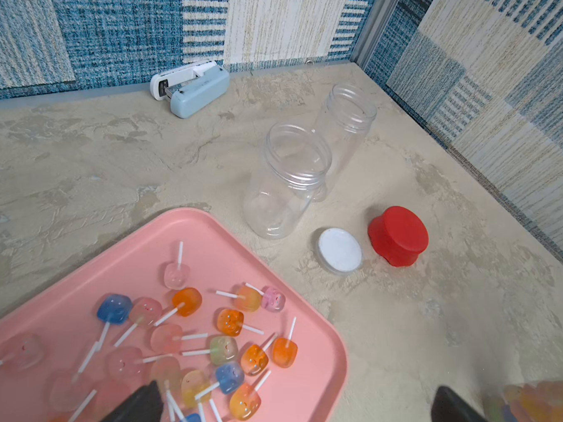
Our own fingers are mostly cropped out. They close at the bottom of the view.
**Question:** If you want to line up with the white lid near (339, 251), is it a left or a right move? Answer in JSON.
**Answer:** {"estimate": "right"}

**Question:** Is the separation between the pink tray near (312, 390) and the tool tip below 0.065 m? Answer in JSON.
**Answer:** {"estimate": false}

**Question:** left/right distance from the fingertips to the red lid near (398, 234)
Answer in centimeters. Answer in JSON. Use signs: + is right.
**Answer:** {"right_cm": 12.1}

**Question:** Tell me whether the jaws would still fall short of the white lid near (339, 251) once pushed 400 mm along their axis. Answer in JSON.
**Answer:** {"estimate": false}

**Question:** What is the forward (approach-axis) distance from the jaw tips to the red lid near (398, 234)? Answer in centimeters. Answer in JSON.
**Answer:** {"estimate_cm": 24.1}

